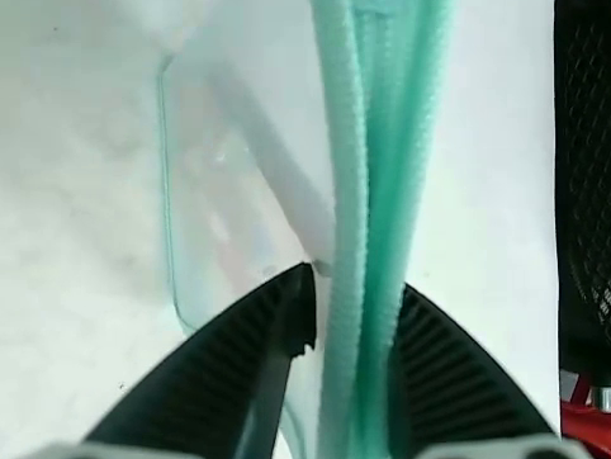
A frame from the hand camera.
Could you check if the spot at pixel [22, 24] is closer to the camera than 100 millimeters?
no
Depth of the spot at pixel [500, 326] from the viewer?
415 millimeters
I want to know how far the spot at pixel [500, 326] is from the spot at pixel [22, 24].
348 millimeters
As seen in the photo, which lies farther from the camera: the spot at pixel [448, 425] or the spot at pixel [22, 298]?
the spot at pixel [22, 298]
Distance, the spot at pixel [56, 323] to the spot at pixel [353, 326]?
200 millimeters
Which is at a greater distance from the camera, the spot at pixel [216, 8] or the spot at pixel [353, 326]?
the spot at pixel [216, 8]
